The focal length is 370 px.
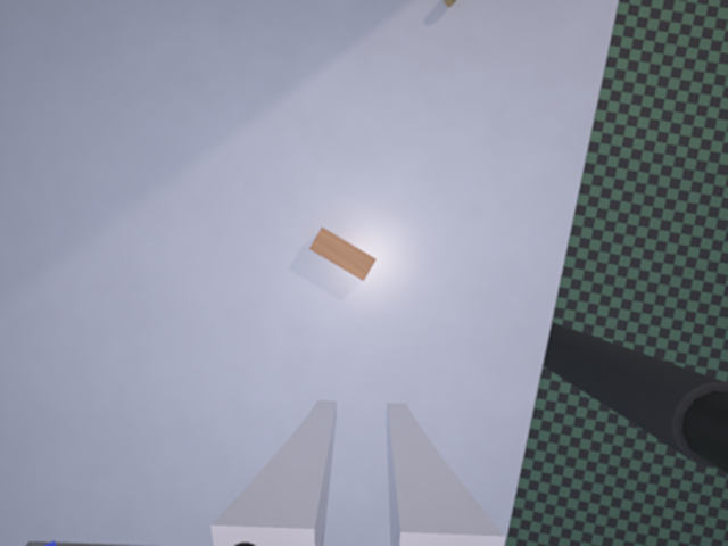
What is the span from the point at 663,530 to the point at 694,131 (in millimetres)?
1295

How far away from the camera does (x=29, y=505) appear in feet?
1.432

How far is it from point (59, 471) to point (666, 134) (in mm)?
1655

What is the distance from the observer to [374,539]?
42.0 centimetres

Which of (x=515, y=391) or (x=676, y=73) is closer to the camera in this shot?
(x=515, y=391)

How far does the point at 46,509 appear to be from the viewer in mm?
436

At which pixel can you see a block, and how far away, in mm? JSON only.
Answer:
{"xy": [342, 254], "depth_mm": 397}

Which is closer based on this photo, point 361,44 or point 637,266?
point 361,44

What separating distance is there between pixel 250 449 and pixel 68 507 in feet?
0.745

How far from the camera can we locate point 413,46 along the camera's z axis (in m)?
0.403

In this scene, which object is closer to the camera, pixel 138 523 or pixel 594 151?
pixel 138 523

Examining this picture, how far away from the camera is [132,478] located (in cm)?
43.0

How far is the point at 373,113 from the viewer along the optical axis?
1.334 ft

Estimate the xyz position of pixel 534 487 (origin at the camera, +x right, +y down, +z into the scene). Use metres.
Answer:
(0.563, 0.710, 1.239)

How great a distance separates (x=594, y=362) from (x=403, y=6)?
0.524m

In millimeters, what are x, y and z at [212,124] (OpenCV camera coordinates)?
(-168, -165, 414)

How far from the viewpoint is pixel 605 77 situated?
1.191 meters

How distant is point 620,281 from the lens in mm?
1207
